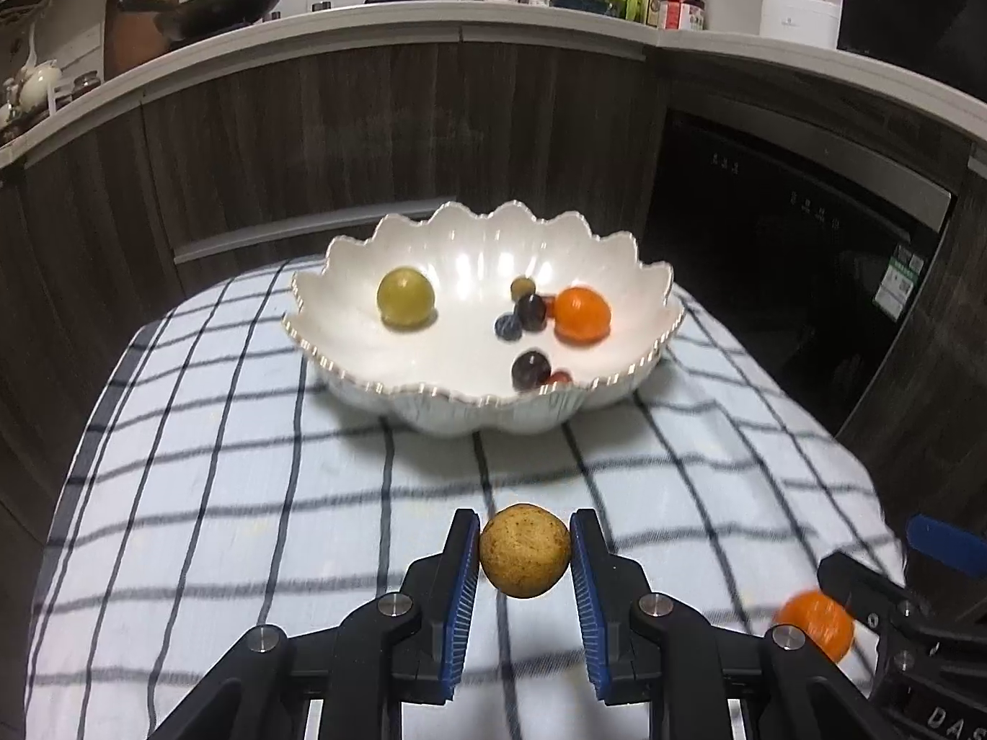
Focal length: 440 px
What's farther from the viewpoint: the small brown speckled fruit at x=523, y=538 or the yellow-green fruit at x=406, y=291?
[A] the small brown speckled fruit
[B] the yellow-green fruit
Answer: [B]
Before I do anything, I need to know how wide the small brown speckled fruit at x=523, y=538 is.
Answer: 0.9 in.
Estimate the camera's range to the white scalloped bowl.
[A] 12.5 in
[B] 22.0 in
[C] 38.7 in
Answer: [A]
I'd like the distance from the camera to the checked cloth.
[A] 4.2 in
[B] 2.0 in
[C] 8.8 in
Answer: [C]
